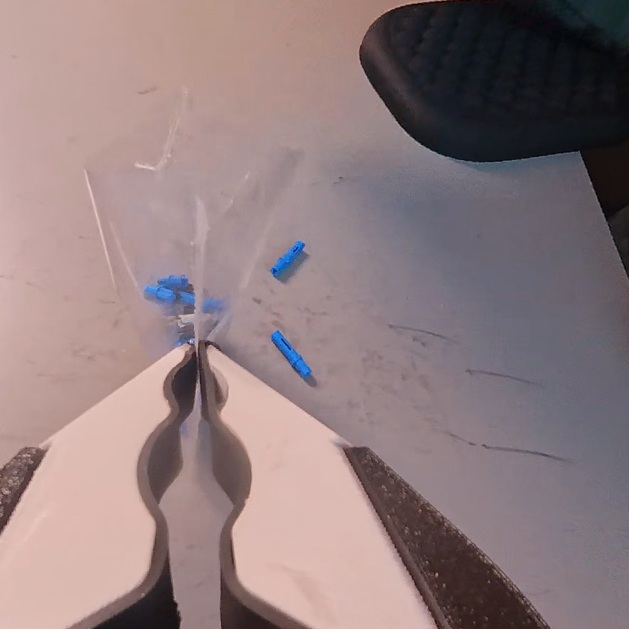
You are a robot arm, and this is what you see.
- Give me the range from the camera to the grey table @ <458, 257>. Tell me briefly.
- Depth: 0.299 m.
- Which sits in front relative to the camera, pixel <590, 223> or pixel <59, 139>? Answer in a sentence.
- Pixel <59, 139> is the nearer one.
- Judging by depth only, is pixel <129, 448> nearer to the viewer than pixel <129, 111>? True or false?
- true
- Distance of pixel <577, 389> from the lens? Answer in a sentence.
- The depth is 0.272 m.
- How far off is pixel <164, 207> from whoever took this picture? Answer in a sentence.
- That's 0.253 m.
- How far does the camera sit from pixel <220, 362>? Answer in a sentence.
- I'd say 0.123 m.
